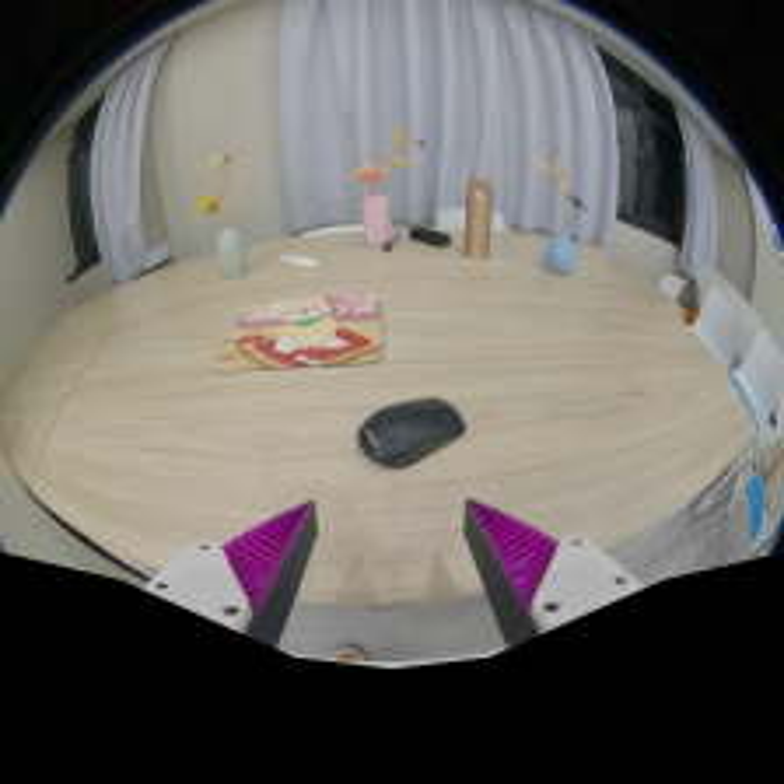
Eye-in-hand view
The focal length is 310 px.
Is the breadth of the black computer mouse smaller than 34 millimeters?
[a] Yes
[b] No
[b]
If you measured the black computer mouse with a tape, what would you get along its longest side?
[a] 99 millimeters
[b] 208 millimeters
[a]
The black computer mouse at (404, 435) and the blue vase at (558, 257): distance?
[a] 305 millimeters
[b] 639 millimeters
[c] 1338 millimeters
[b]
